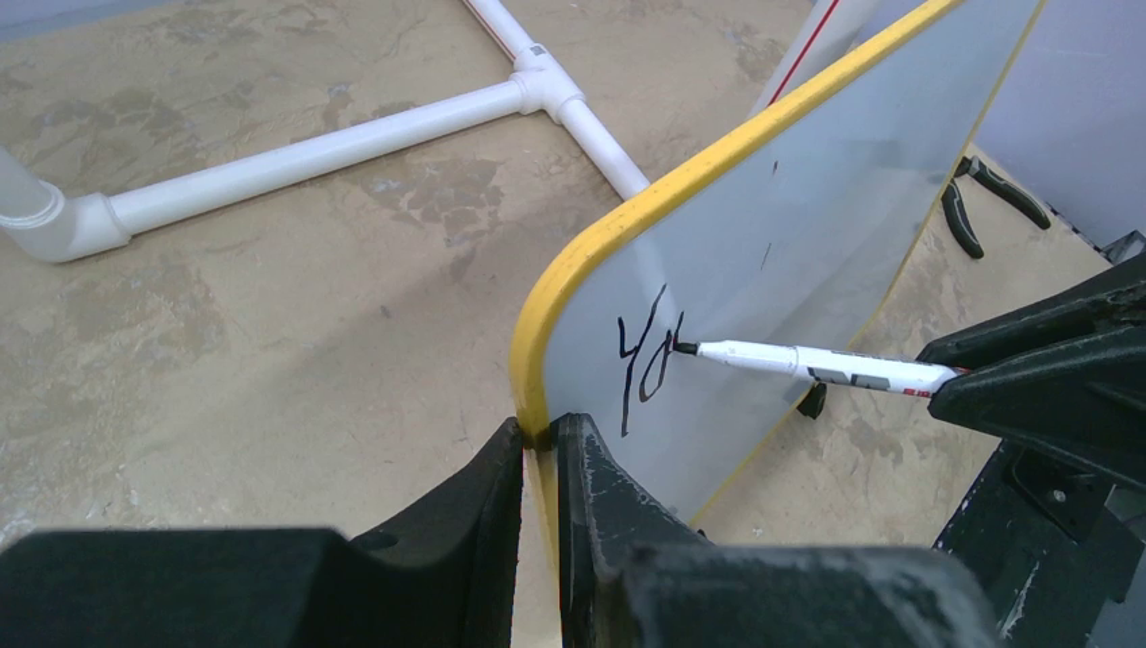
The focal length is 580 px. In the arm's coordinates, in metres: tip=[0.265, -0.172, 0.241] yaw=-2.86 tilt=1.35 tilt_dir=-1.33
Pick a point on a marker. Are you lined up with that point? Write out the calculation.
Marker: at (900, 377)
Where the gripper would land if lowered straight down: (550, 424)
Error right in the image ≈ 0.101 m
Error up in the image ≈ 0.019 m
Image right, in the arm's axes = (cos(yaw), sin(yaw)) = (cos(-2.86), sin(-2.86)) = (-0.961, -0.278)
Image up, in the arm's axes = (-sin(yaw), cos(yaw)) = (0.278, -0.961)
Move = error right × image right + error up × image up = 0.101 × (-0.961, -0.278) + 0.019 × (0.278, -0.961) = (-0.092, -0.046) m
Goal = tip + move = (0.265, -0.172) + (-0.092, -0.046) = (0.173, -0.218) m
Distance to move = √((-0.092)² + (-0.046)²) = 0.103 m
Lined up (within 0.02 m)? 0.103 ≥ 0.02, so no
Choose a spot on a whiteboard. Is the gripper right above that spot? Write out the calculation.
Whiteboard: at (753, 250)
Where the gripper would land if lowered straight down: (550, 424)
Error right in the image ≈ 0.059 m
Error up in the image ≈ 0.056 m
Image right, in the arm's axes = (cos(yaw), sin(yaw)) = (cos(-2.86), sin(-2.86)) = (-0.961, -0.278)
Image up, in the arm's axes = (-sin(yaw), cos(yaw)) = (0.278, -0.961)
Move = error right × image right + error up × image up = 0.059 × (-0.961, -0.278) + 0.056 × (0.278, -0.961) = (-0.041, -0.070) m
Goal = tip + move = (0.265, -0.172) + (-0.041, -0.070) = (0.224, -0.242) m
Distance to move = √((-0.041)² + (-0.070)²) = 0.081 m
Lined up (within 0.02 m)? 0.081 ≥ 0.02, so no
